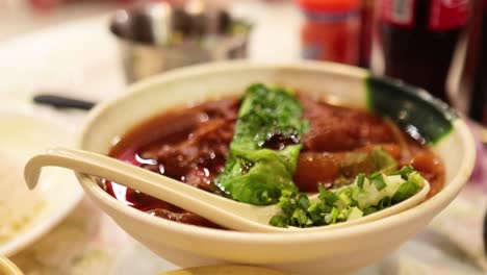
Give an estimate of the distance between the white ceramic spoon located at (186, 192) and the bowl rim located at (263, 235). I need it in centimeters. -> I get 5.3 centimeters.
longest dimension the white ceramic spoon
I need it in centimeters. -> around 17.7 centimeters
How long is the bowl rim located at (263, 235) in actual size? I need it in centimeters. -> I make the bowl rim located at (263, 235) about 16.7 centimeters.
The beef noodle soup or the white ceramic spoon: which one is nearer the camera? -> Looks like the white ceramic spoon.
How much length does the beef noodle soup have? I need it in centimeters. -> Around 16.2 centimeters long.
